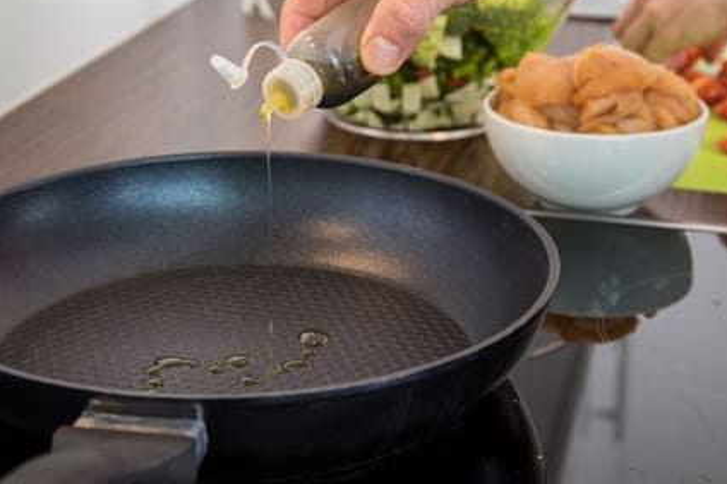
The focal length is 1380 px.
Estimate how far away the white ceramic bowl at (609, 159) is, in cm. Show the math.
Edge pixels: (483, 125), (702, 139)
Physical size ≈ 18.7 cm
Size in the image = √((702 − 483)² + (139 − 125)²) = 219 px
Depth = focal length × physical size ÷ size in the image = 1380 × 18.7 ÷ 219 = 117.8 cm
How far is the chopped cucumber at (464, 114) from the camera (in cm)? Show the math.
Edge pixels: (451, 110), (481, 110)
Physical size ≈ 3.0 cm
Size in the image = 481 − 451 = 30 px
Depth = focal length × physical size ÷ size in the image = 1380 × 3.0 ÷ 30 = 138.0 cm
